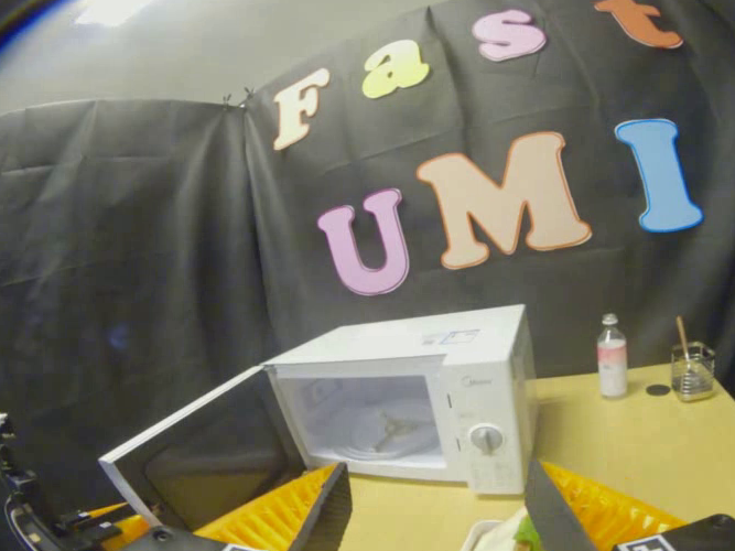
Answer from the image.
The bottle at (611, 356) sits 55.2 cm from the camera.
The wooden table at (662, 455) sits 31.5 cm from the camera.
The white microwave at (431, 389) sits 43.2 cm from the camera.
The point at (301, 436) sits 55.5 cm from the camera.
